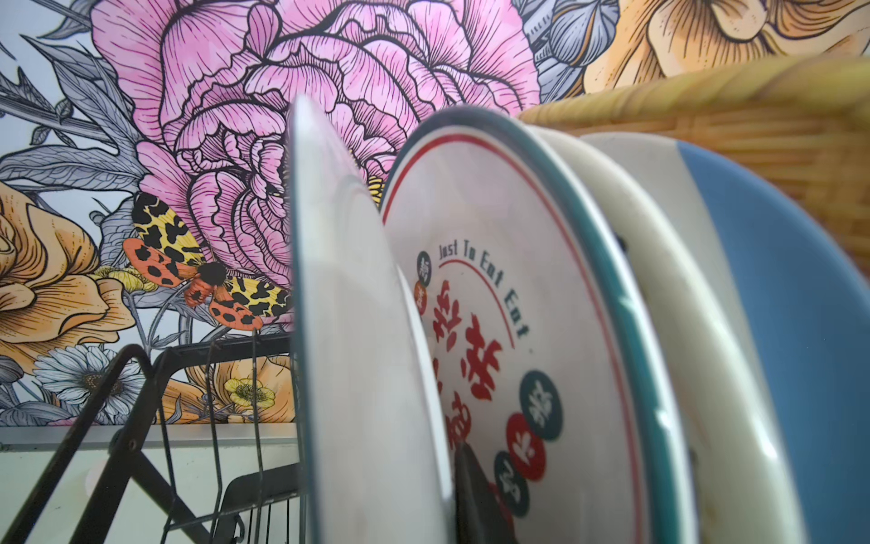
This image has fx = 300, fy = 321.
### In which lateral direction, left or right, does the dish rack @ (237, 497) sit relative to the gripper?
left

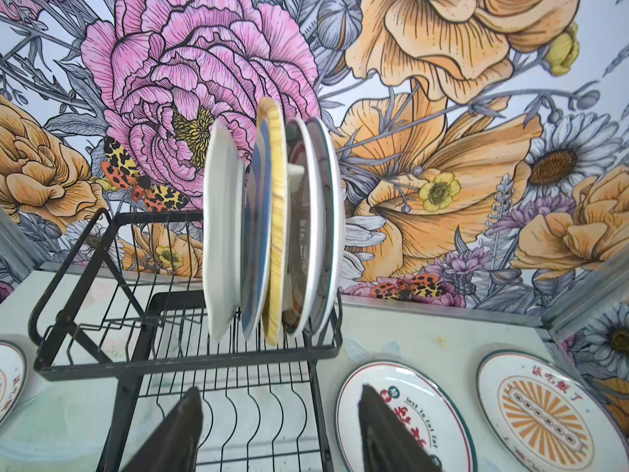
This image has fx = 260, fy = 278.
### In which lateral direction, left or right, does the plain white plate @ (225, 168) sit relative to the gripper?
left

